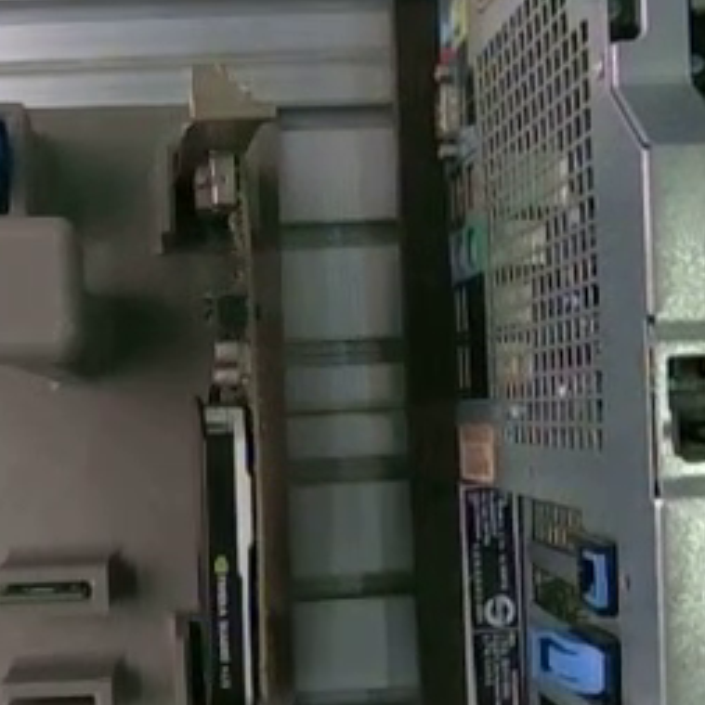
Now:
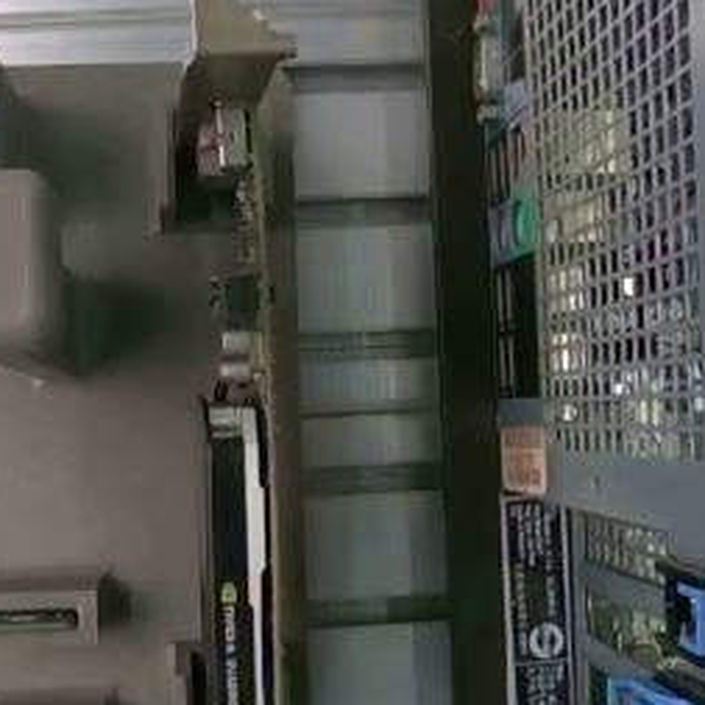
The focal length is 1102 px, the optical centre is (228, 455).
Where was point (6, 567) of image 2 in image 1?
[27, 546]
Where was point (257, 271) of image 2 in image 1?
[245, 291]
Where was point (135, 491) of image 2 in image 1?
[140, 480]
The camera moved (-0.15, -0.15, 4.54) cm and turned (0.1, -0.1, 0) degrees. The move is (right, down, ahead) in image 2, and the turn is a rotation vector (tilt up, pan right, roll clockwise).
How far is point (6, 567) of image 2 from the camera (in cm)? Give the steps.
Match in image 1: (27, 546)
Lens distortion: small
With the camera's turn undone = (27, 546) rotated by (-0.1, 0.1, 0) degrees = (29, 548)
Disparity in x = 29 − 6 = 23 px
Pixels from centre = 29 − 228 = -199 px
Depth = (focal length × move right − pixels from centre × move ahead) / disparity = (1102 × (-0.15) − (-199) × 4.54) / 23 = (-165.3 − (-903.46)) / 23 = 738.16 / 23 = 32.1 cm
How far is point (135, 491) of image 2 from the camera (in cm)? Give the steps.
Match in image 1: (140, 480)
Lens distortion: small
With the camera's turn undone = (140, 480) rotated by (-0.1, 0.1, 0) degrees = (142, 482)
Disparity in y = 482 − 491 = -9 px, too small to triangulate
Depth ≈ 32.2 cm
